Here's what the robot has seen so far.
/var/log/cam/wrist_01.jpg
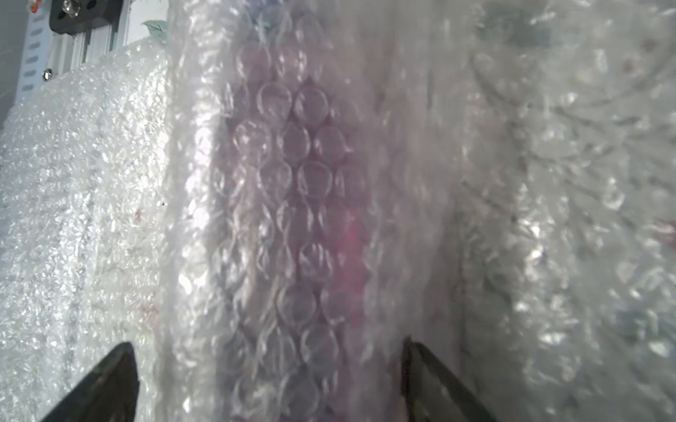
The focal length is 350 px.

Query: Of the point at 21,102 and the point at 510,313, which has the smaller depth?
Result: the point at 510,313
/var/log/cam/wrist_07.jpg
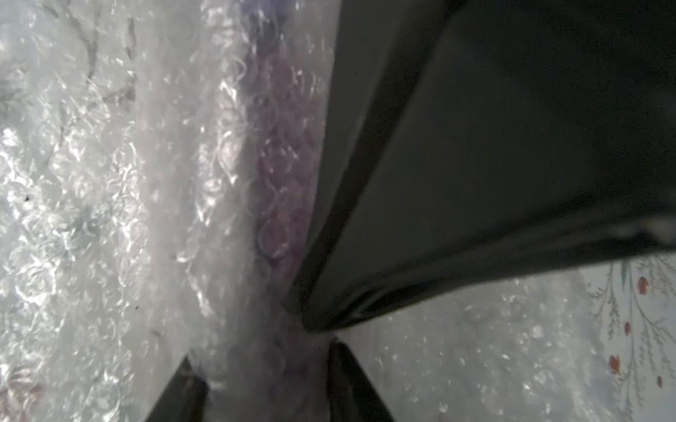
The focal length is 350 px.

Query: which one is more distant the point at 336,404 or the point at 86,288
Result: the point at 86,288
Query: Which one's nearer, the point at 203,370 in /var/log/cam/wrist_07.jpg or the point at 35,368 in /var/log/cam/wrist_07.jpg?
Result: the point at 203,370 in /var/log/cam/wrist_07.jpg
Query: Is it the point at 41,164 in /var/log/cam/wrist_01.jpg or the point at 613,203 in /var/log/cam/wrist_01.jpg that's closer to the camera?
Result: the point at 613,203 in /var/log/cam/wrist_01.jpg
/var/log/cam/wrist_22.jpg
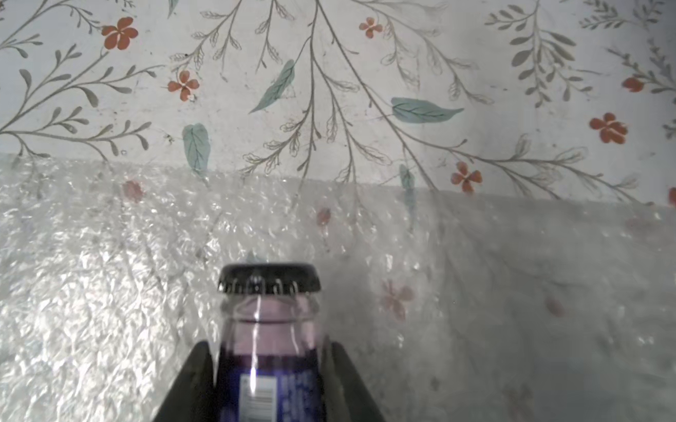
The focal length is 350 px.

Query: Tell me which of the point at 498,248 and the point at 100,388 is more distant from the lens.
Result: the point at 498,248
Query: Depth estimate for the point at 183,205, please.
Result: about 0.142 meters
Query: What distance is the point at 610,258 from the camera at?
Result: about 0.175 meters
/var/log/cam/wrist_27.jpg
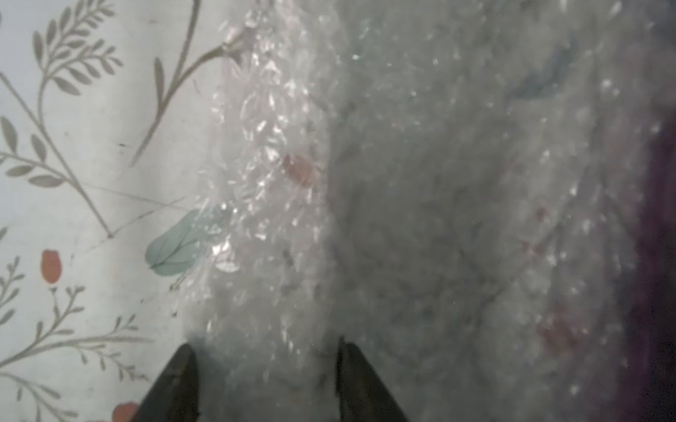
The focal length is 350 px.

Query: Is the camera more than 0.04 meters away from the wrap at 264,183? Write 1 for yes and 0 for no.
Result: 1
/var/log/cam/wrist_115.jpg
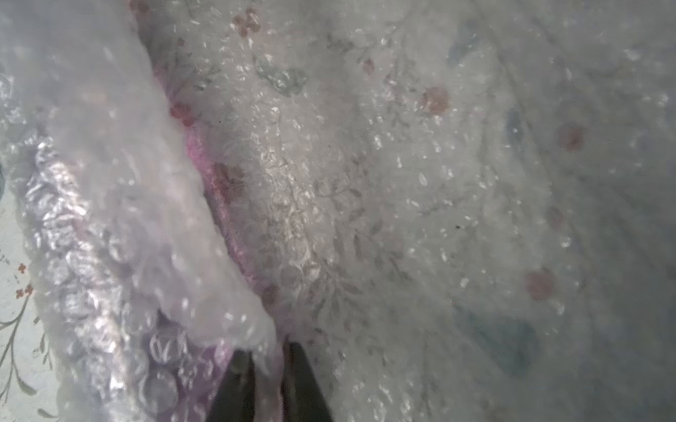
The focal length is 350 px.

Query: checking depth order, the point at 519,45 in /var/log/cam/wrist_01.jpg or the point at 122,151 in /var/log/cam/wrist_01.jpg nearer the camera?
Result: the point at 519,45 in /var/log/cam/wrist_01.jpg
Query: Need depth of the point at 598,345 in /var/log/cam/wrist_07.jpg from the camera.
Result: about 0.260 meters
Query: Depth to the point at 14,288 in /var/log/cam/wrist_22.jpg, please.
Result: about 0.121 meters
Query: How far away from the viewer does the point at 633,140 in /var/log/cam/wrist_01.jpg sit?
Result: about 0.117 meters
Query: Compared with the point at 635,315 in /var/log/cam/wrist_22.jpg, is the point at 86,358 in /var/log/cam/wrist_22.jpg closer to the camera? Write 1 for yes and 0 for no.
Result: 1
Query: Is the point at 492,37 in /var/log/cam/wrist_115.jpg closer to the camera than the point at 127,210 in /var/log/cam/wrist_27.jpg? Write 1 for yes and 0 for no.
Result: 0
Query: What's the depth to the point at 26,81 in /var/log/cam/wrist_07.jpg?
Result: about 0.104 meters
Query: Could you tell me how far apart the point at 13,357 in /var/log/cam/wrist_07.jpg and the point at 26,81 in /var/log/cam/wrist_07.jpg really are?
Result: about 0.091 meters
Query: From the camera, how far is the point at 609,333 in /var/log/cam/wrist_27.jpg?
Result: about 0.126 meters
